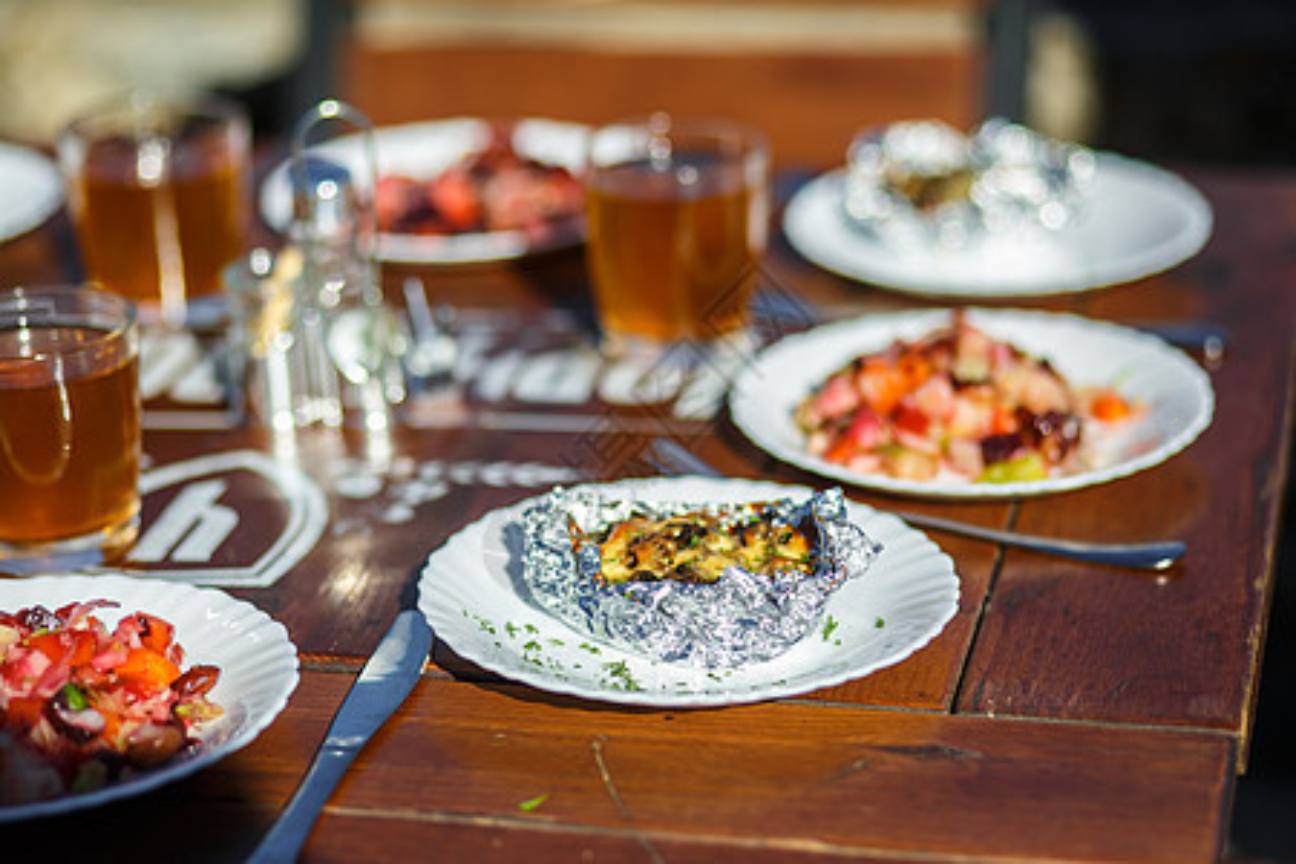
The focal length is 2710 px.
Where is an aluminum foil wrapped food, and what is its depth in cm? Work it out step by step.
Location: (692, 600)
Edge pixels: (522, 571), (862, 574)
Size in the image = √((862 − 522)² + (574 − 571)²) = 340 px
True size ≈ 11.0 cm
Depth = focal length × true size ÷ size in the image = 2710 × 11.0 ÷ 340 = 87.7 cm
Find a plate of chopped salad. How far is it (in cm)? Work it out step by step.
Location: (972, 401)
Edge pixels: (730, 401), (1213, 401)
Size in the image = 1213 − 730 = 483 px
True size ≈ 19.0 cm
Depth = focal length × true size ÷ size in the image = 2710 × 19.0 ÷ 483 = 106.6 cm
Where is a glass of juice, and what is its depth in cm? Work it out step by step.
Location: (675, 228)
Edge pixels: (660, 347), (686, 119)
Size in the image = √((686 − 660)² + (347 − 119)²) = 229 px
True size ≈ 10.1 cm
Depth = focal length × true size ÷ size in the image = 2710 × 10.1 ÷ 229 = 119.5 cm
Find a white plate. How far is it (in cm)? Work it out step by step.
Location: (620, 675)
Edge pixels: (424, 612), (954, 606)
Size in the image = √((954 − 424)² + (612 − 606)²) = 530 px
True size ≈ 17.6 cm
Depth = focal length × true size ÷ size in the image = 2710 × 17.6 ÷ 530 = 90.0 cm
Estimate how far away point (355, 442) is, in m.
1.106
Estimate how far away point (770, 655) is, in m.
0.880
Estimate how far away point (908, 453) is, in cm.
103.2
